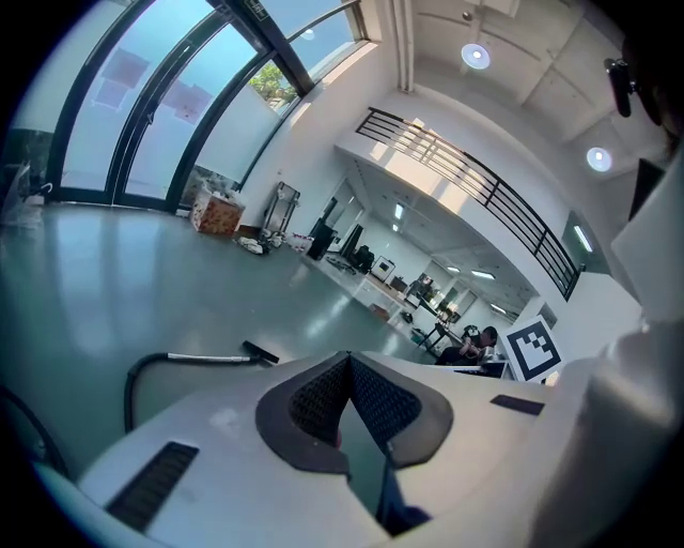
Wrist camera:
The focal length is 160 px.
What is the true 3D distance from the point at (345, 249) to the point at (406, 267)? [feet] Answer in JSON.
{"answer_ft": 9.9}
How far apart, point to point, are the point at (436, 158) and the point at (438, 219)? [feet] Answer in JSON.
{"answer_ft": 5.1}
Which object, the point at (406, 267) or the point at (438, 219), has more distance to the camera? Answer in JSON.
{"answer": "point at (406, 267)"}
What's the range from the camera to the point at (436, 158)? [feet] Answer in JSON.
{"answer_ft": 8.3}
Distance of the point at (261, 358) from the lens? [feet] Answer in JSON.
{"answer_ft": 3.0}
